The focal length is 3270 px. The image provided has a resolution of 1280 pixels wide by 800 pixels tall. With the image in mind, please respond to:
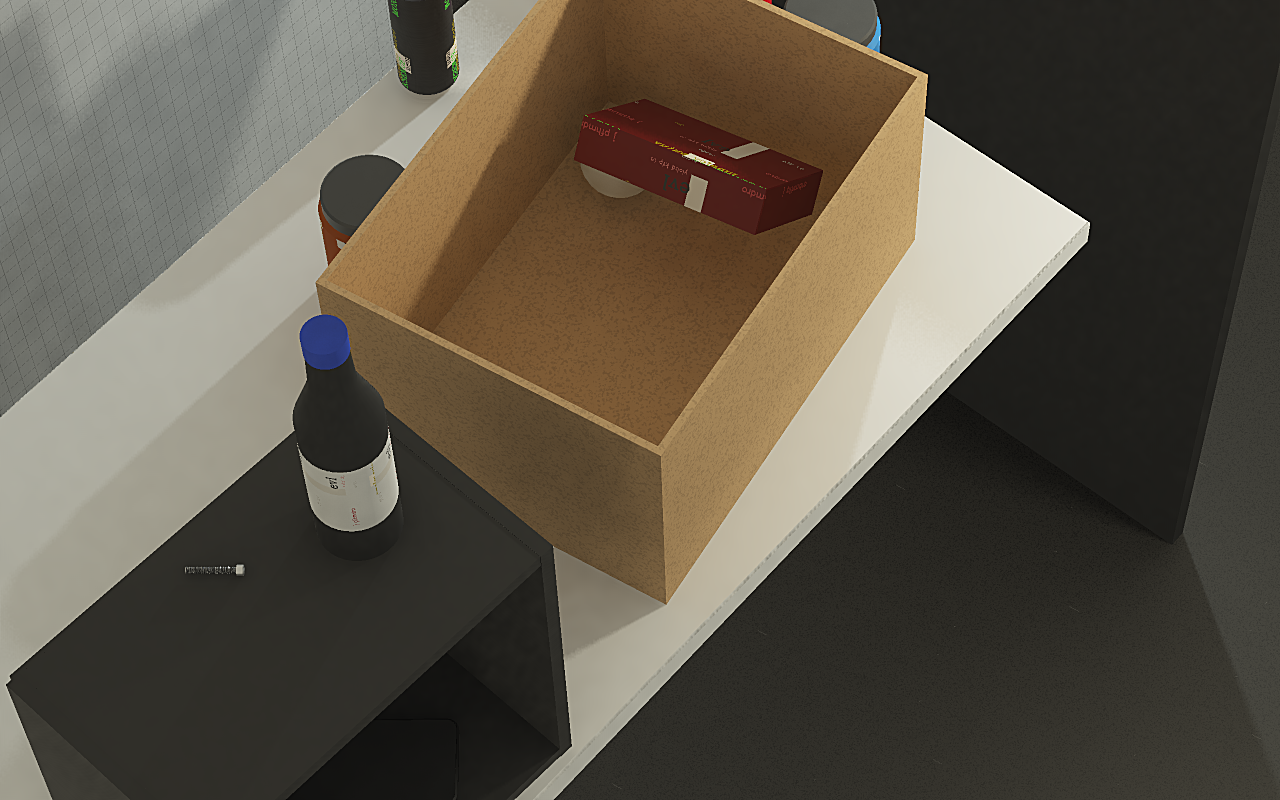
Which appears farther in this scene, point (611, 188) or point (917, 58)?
point (917, 58)

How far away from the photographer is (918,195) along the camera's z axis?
107.71 inches

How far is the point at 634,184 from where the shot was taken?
2.59 meters

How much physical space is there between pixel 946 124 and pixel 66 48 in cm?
90.3

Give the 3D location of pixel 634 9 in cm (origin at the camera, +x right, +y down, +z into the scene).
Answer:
(-0.4, -31.8, 266.6)

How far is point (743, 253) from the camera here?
270.5 centimetres

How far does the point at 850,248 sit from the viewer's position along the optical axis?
8.363 ft

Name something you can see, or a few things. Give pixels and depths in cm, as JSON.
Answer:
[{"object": "bottle", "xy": [345, 448], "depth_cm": 209.3}, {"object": "bolt", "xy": [217, 570], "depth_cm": 220.4}]

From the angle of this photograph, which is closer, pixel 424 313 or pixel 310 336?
pixel 310 336

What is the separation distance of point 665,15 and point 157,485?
556mm

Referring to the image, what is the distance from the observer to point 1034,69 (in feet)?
10.24

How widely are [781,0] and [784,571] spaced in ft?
2.07

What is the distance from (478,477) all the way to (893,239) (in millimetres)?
397

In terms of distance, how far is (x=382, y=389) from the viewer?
251.4cm

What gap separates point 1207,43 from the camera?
2907 mm

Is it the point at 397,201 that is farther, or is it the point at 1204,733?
the point at 1204,733

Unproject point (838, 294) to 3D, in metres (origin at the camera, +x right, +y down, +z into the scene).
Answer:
(0.156, -0.083, 2.577)

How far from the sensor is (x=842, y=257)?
8.334ft
